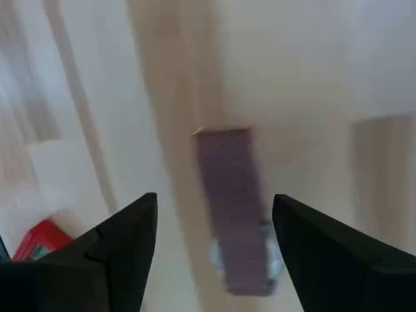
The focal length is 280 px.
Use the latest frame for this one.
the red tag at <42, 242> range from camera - 17.9cm
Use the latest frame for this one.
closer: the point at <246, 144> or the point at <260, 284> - the point at <246, 144>
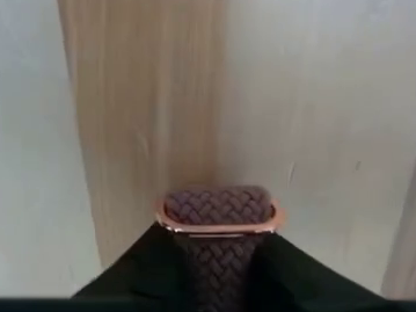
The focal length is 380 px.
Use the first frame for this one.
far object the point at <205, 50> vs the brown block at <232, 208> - the brown block at <232, 208>
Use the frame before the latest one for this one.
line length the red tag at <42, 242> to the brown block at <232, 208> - 13.0cm
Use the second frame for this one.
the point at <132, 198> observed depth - 10.1cm
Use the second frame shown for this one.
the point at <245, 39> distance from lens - 8.6cm
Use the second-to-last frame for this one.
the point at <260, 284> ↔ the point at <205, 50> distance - 13.0cm
